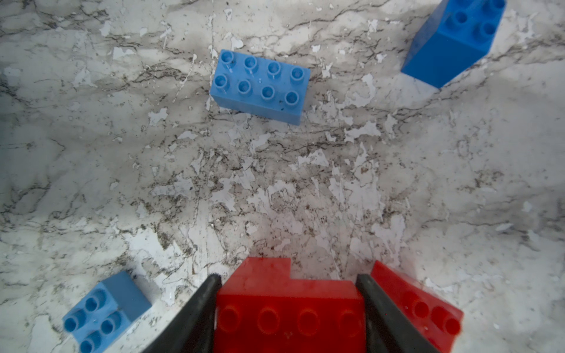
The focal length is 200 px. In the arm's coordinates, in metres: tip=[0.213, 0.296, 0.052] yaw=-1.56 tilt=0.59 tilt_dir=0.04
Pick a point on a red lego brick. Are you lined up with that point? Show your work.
Red lego brick: at (290, 309)
Where the gripper would land: (285, 288)
Gap right in the image ~ 0.002 m
Gap up in the image ~ 0.000 m
Image right, in the arm's axes = (cos(yaw), sin(yaw)) = (cos(-1.56), sin(-1.56)) = (0.011, -1.000)
Image up, in the arm's axes = (-sin(yaw), cos(yaw)) = (1.000, 0.011)
Move = gap right * image right + gap up * image up = 0.002 * (0.011, -1.000) + 0.000 * (1.000, 0.011) = (0.000, -0.002) m
New position = tip + move = (0.213, 0.296) + (0.000, -0.002) = (0.213, 0.294) m
Distance to move = sqrt(0.000**2 + (-0.002)**2) = 0.002 m
Lined up (within 0.02 m)? 0.002 < 0.02, so yes
